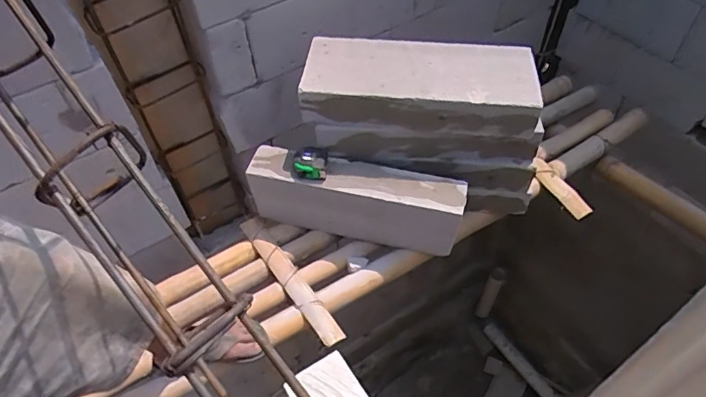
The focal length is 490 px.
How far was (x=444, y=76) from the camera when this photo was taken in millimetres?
1115

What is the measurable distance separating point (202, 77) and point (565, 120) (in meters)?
1.204

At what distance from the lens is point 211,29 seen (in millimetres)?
1178

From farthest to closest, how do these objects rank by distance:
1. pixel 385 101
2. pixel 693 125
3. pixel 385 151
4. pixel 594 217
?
pixel 594 217 → pixel 693 125 → pixel 385 151 → pixel 385 101

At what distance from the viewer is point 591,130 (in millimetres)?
1619

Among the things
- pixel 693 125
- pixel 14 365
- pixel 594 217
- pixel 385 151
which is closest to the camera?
pixel 14 365

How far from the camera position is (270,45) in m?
1.310

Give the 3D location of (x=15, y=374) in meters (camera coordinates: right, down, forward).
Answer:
(-0.386, 0.201, 0.560)

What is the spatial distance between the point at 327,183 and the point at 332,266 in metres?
0.246

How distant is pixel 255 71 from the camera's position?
4.327 feet

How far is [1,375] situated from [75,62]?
0.745 m

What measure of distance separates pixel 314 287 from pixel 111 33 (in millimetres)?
767

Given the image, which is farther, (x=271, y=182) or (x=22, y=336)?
(x=271, y=182)

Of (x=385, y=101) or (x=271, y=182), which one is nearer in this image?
(x=385, y=101)

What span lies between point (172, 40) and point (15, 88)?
0.358 m

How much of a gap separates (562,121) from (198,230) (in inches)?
51.79

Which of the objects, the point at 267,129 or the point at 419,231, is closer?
the point at 419,231

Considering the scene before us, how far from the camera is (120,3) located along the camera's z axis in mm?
1092

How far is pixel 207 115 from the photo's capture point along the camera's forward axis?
4.677ft

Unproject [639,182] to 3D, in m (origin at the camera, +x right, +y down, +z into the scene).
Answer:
(0.920, -0.052, 1.572)

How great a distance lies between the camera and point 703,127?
172.7 cm

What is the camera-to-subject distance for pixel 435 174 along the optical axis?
124.0 cm

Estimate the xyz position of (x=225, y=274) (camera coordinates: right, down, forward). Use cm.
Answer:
(-33.4, 19.9, 128.5)
